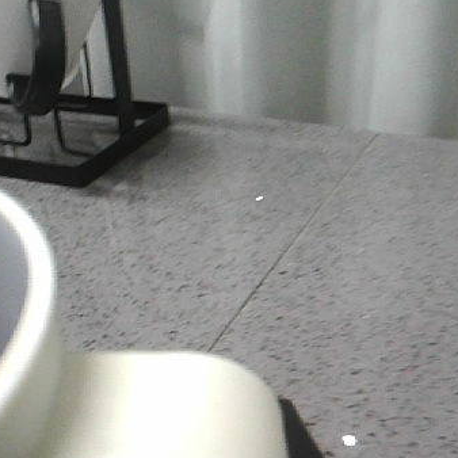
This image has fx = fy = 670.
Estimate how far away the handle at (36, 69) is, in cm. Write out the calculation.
True size ≈ 6.1 cm
Endpoints: (24, 113), (57, 0)
Size in pixels = sqrt((57 - 24)^2 + (113 - 0)^2) = 118 px
Distance from the camera = focal length * true size / size in pixels = 670 * 6.1 / 118 = 34.6 cm
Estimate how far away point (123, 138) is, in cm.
43.3
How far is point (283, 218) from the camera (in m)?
0.36
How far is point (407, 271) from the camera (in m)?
0.31
